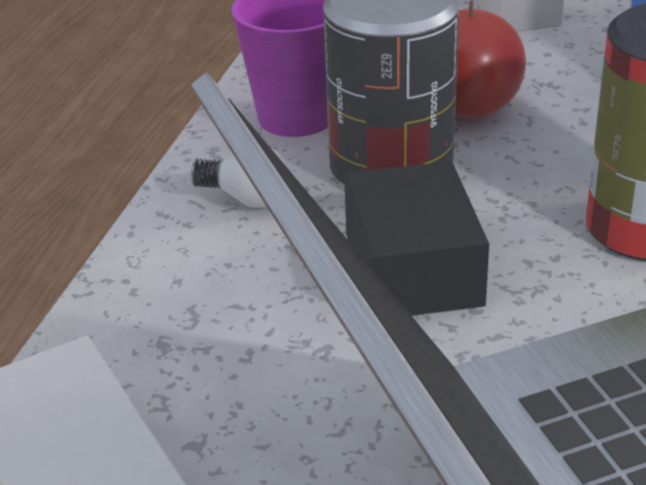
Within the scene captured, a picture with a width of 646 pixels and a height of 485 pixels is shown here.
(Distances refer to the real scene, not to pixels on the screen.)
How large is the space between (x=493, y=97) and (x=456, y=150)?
4.0 cm

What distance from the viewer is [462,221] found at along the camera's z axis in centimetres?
58.6

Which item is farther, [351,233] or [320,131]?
[320,131]

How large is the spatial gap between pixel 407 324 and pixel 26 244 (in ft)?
4.85

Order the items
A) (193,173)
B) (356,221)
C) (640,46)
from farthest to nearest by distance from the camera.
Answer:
(193,173)
(356,221)
(640,46)

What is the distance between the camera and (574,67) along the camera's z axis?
2.624 ft

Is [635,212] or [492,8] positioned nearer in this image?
[635,212]

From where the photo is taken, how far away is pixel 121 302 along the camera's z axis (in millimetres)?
611

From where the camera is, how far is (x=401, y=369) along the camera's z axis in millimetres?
287

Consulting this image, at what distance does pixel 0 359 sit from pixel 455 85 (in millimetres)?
1100

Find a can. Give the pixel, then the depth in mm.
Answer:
(390, 82), 630 mm

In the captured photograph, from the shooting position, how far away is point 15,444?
0.48 meters

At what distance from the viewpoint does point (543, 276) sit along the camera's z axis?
2.022 feet

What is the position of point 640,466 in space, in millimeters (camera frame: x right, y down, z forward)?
(133, 94, 491)

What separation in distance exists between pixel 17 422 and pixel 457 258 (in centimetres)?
22.2

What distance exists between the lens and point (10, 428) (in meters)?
0.48

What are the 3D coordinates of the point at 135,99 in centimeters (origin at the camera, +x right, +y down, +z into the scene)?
(-34.8, -26.4, 217.5)

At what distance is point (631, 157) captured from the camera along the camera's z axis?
58.8cm
